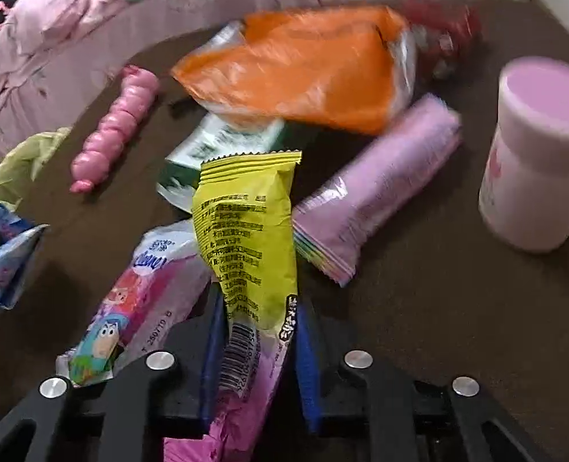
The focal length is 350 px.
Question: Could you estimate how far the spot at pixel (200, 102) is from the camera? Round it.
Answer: The estimated depth of the spot at pixel (200, 102) from the camera is 20 cm.

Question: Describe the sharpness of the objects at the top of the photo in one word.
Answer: Blurry

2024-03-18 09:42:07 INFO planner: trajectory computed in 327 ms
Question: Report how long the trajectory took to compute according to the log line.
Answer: 327 ms

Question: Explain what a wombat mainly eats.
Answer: A wombat mainly eats grasses, along with roots and other plants.

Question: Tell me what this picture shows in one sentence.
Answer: Dark gripper fingers are around a yellow and pink wrapper on a dark brown surface, with other colorful packets, an orange wrapper and a pale pink cylindrical object nearby.

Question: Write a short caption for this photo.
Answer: A gripper reaches for a yellow and pink wrapper on a dark table scattered with packets.

